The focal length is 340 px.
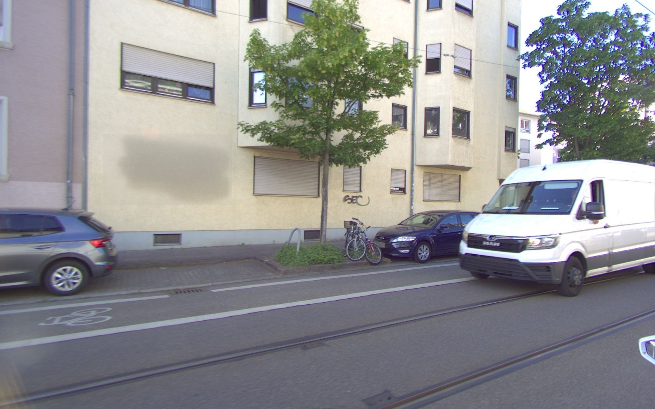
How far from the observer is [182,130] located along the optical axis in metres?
10.2

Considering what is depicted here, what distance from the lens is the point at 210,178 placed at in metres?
10.7

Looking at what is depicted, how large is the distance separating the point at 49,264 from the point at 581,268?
9486mm

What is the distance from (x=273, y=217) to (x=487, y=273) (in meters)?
7.05

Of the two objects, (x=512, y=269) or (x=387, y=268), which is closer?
(x=512, y=269)

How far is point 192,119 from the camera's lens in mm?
10362

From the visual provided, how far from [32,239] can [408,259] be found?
8.73 metres

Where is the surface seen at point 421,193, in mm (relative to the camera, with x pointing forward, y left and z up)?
(15472, -4196, 620)

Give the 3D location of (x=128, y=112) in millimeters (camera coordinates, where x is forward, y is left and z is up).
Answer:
(9524, 5730, 2578)

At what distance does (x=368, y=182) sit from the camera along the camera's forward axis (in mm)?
13887

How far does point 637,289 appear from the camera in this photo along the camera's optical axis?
6366 mm

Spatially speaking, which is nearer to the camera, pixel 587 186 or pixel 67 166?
pixel 587 186

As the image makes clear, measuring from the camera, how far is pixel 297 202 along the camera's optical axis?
12.3 metres

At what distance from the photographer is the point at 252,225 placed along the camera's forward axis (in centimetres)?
1144

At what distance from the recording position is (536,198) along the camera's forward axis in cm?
829

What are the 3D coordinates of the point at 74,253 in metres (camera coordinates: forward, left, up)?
(5.98, 4.55, -0.79)

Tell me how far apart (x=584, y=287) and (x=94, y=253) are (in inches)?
354

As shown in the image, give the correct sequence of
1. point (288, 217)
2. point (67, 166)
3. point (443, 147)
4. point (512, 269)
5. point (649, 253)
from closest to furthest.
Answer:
1. point (512, 269)
2. point (649, 253)
3. point (67, 166)
4. point (288, 217)
5. point (443, 147)

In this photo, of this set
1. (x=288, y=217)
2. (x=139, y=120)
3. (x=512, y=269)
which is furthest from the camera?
(x=288, y=217)

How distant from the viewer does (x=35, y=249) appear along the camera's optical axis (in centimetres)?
564

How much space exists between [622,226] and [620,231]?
0.12 m

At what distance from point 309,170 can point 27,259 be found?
8401mm
